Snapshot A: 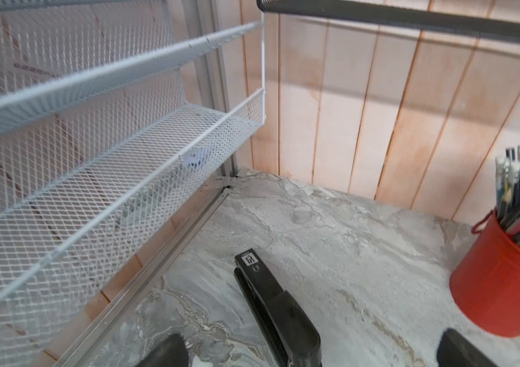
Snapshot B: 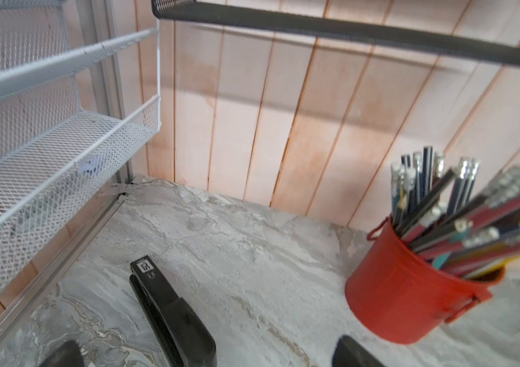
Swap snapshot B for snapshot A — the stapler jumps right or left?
right

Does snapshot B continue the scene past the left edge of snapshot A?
no

